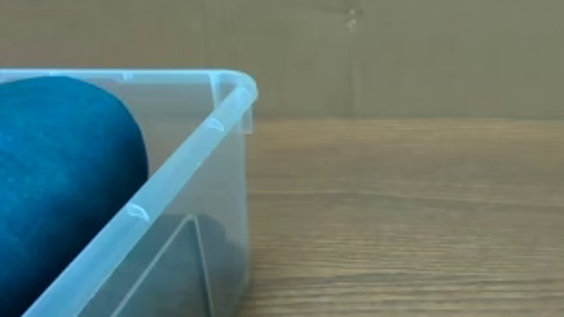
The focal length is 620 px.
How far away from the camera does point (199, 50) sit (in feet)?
2.163

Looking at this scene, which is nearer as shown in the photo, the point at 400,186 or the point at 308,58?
the point at 400,186

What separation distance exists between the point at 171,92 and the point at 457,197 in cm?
23.4

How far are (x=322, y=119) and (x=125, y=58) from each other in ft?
0.718

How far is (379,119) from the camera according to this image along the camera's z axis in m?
0.635

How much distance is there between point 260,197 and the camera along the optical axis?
1.705ft

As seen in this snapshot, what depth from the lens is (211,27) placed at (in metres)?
0.645

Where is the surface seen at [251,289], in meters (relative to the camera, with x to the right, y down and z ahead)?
(-0.018, 0.085, 0.413)

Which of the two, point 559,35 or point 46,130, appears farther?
point 559,35

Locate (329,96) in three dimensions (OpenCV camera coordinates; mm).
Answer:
(52, -65, 644)

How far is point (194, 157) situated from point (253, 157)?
29.5 centimetres

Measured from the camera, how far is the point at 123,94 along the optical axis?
0.419m

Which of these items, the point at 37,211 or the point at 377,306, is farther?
the point at 377,306

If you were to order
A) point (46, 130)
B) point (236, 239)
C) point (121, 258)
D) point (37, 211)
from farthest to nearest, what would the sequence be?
point (236, 239), point (46, 130), point (37, 211), point (121, 258)

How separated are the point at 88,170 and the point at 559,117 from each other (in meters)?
0.464

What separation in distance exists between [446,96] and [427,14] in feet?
0.282

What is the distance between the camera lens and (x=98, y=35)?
68.1 cm

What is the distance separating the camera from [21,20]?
69.6 cm

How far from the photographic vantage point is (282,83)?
652 millimetres

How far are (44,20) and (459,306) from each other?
53.1 cm

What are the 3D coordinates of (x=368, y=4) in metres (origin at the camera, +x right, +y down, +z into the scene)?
(0.085, -0.149, 0.593)

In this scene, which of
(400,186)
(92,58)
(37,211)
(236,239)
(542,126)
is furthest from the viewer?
(92,58)

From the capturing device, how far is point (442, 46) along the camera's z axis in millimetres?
591
